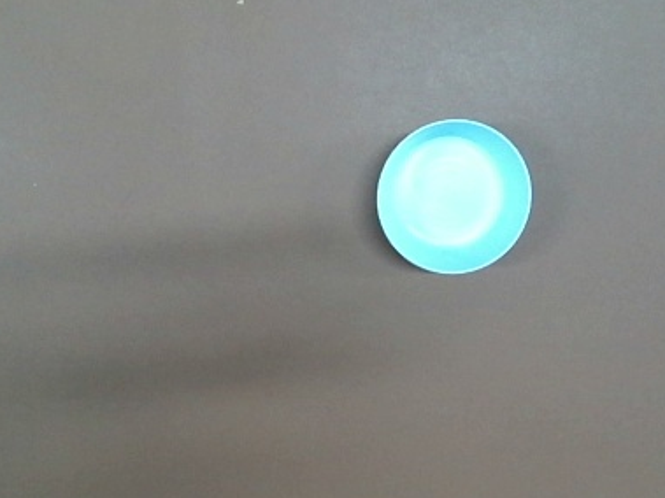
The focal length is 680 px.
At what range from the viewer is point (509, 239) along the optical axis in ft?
1.788

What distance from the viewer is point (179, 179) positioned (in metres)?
0.578

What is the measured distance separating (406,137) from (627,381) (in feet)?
0.954

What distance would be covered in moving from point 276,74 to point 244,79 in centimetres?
2.6

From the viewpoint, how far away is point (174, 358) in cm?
60.5

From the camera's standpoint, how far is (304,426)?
0.609 m

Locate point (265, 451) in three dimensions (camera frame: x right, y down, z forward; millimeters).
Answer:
(-61, 187, 615)

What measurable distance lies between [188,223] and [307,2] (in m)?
0.204

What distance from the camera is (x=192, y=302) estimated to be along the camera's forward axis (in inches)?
23.44

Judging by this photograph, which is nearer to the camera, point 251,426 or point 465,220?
point 465,220

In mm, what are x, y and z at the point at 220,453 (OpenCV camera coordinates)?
(-103, 189, 617)

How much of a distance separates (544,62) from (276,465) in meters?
0.420

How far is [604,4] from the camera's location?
0.540m

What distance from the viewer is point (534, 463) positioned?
1.982 ft

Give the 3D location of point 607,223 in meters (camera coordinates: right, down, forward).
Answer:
(0.232, -0.021, 0.567)

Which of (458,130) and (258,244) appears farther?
(258,244)

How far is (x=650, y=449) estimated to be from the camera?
597 mm

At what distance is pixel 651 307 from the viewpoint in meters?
0.576

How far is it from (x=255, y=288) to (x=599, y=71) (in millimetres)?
335

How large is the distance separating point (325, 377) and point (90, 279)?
223 millimetres

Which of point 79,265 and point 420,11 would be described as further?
point 79,265
